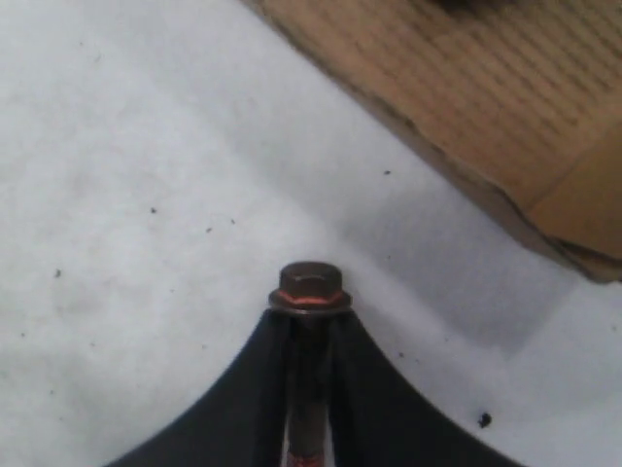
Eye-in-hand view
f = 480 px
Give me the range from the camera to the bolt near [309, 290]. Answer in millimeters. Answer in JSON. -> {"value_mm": 117}
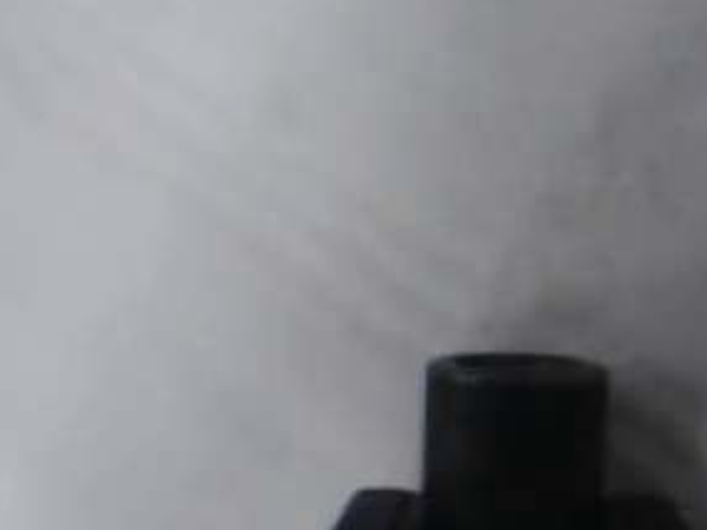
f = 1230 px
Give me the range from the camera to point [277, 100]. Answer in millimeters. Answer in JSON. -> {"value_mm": 138}
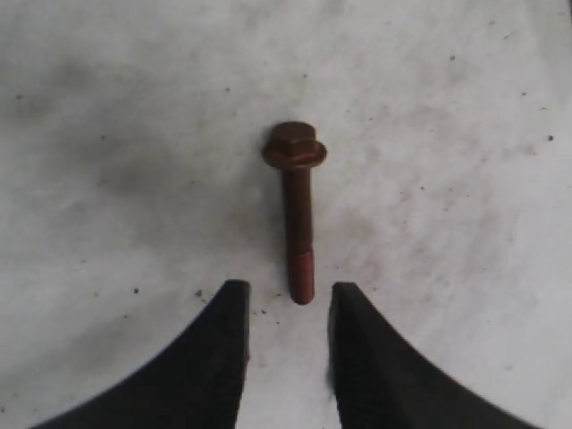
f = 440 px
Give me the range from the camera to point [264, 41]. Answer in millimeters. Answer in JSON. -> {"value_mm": 130}
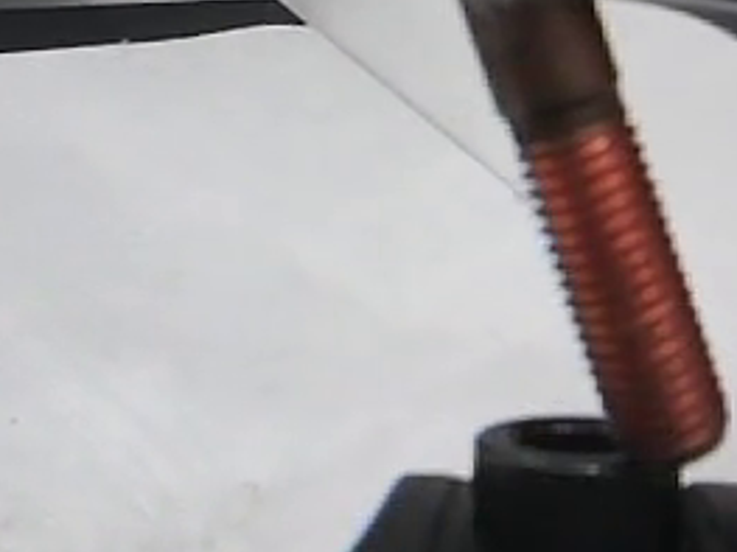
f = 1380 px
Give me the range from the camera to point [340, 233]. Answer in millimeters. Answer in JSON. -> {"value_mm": 744}
